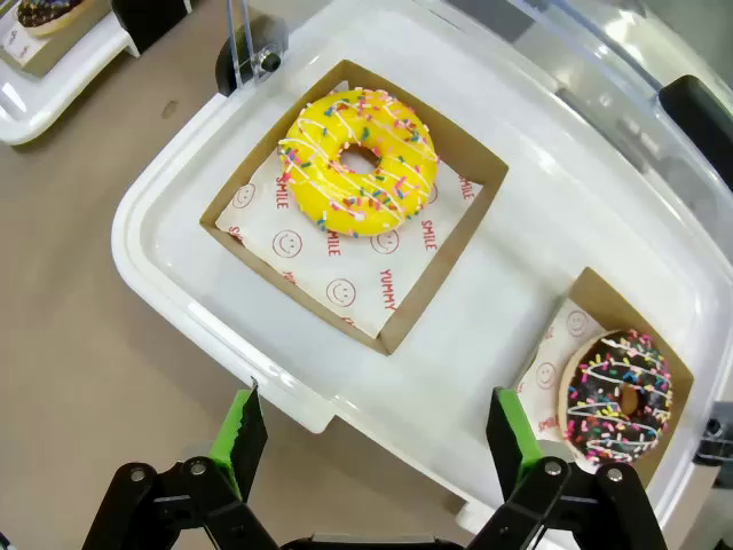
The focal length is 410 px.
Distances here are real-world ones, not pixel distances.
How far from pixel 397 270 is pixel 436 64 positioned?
0.168m

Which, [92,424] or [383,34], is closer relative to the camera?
[92,424]

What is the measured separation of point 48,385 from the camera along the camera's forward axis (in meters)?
0.218

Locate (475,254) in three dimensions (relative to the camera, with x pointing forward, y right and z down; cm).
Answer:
(26.7, 7.2, -1.9)

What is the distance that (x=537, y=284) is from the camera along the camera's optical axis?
10.64 inches

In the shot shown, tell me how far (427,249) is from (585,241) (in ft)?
0.421

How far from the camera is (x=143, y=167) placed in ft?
0.823

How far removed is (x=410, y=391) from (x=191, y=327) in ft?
0.439

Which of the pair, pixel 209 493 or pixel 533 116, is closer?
pixel 209 493

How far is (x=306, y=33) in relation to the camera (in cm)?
25.7

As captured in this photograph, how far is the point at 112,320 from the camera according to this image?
23.3 centimetres

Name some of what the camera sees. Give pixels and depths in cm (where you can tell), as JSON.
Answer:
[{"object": "chocolate sprinkled donut", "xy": [619, 395], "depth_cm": 22.7}, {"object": "yellow sprinkled donut", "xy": [359, 162]}]

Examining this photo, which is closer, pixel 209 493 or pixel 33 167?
pixel 209 493

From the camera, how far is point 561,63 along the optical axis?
0.266 meters

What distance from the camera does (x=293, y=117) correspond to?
239 mm

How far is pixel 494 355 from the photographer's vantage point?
0.258 m

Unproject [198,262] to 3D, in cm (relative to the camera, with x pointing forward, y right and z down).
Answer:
(23.7, -10.2, -1.3)

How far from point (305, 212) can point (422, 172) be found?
0.072 metres
